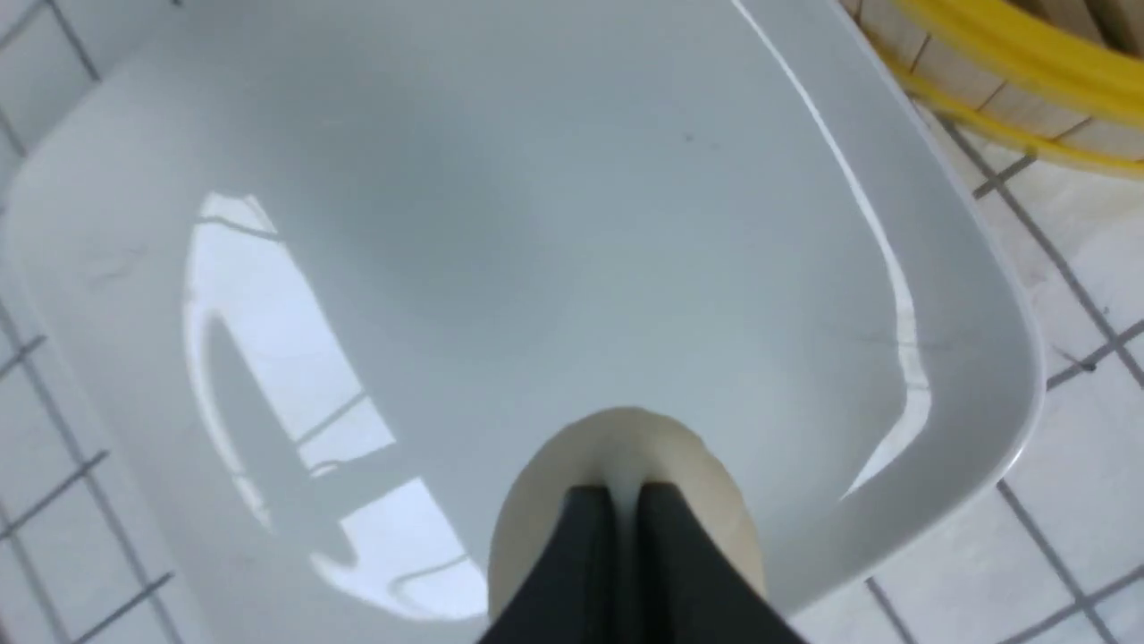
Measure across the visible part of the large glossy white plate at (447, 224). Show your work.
Real size ≈ 29.9 cm
Edge pixels: (43, 322), (1034, 322)
Apparent size = 1034 − 43 = 991 px
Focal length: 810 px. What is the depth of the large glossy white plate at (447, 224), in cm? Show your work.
Depth = focal length × real size ÷ apparent size = 810 × 29.9 ÷ 991 = 24.4 cm
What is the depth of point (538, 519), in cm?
12.1
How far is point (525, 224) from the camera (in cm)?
23.0
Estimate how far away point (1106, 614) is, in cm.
19.5
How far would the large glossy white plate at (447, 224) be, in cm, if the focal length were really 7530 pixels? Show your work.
Depth = focal length × real size ÷ apparent size = 7530 × 29.9 ÷ 991 = 227.2 cm
